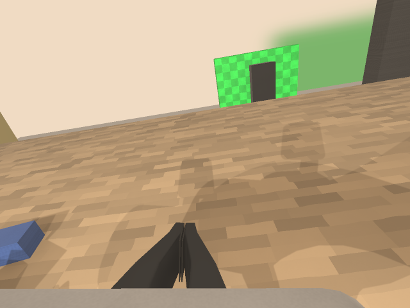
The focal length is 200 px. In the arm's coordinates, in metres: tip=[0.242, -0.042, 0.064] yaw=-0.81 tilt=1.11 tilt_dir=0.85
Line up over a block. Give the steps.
Block: at (19, 242)
Where the gripper would land if lowered vertically: (193, 269)
Offset right in the picture ≈ -0.161 m
Offset up in the picture ≈ 0.032 m
Picture right, in the arm's axes = (cos(yaw), sin(yaw)) = (cos(-0.81), sin(-0.81)) = (0.689, -0.724)
Picture up, in the arm's axes = (-sin(yaw), cos(yaw)) = (0.724, 0.689)
Move = offset right * picture right + offset up * picture up = -0.161 * (0.689, -0.724) + 0.032 * (0.724, 0.689) = (-0.088, 0.139) m
Target = tip + move = (0.242, -0.042) + (-0.088, 0.139) = (0.154, 0.097) m
Length of the move = sqrt((-0.088)^2 + 0.139^2) = 0.165 m
Lined up before the move (within 0.02 m)? 0.165 >= 0.02, so no
